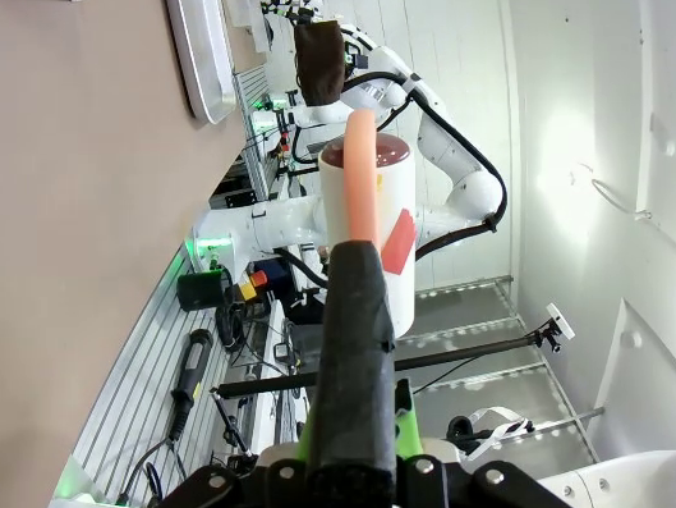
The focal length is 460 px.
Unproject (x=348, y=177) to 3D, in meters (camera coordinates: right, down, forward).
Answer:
(0.004, -0.029, 0.174)

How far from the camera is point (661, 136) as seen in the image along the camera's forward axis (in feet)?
7.069

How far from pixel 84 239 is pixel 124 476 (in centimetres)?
40.3

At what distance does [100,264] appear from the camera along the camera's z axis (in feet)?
1.286

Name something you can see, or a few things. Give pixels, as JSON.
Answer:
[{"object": "white cup", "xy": [398, 192]}]

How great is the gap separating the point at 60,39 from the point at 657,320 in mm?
3138

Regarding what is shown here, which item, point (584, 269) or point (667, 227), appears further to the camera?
point (584, 269)

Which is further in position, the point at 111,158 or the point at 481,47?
the point at 481,47

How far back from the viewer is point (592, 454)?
3247mm

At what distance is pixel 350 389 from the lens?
11.2 cm

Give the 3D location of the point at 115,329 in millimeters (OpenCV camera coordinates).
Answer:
(-211, 71, 401)

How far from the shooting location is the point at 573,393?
3682 millimetres

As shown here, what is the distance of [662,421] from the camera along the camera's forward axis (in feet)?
7.833

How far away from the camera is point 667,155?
7.001ft

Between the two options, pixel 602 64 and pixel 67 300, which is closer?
pixel 67 300

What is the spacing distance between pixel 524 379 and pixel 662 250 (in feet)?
6.243

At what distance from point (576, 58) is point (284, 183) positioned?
2301 mm

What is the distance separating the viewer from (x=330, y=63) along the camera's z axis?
812 mm
